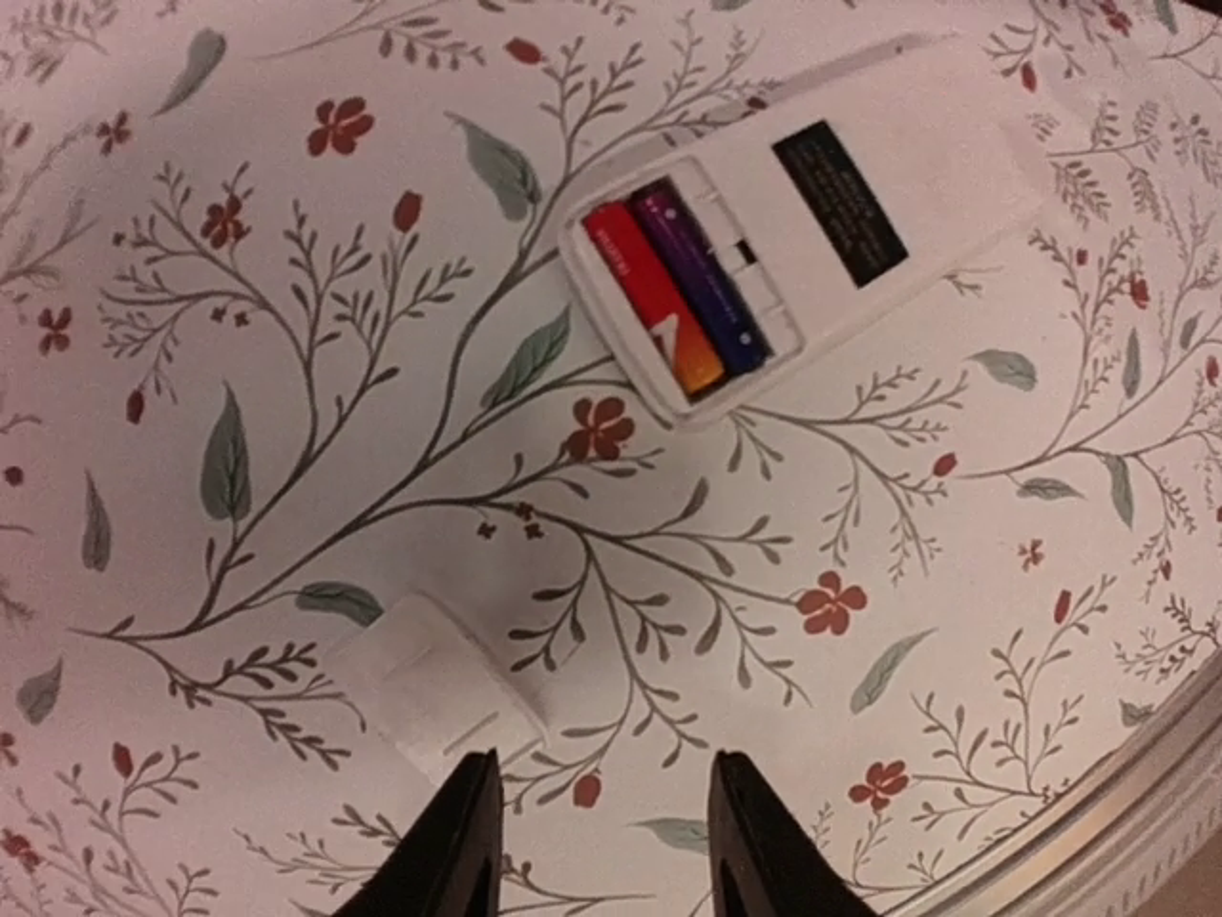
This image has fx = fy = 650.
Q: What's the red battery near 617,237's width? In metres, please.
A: 0.010 m
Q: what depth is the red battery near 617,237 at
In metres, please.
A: 0.129 m
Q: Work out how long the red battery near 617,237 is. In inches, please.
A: 1.7 in
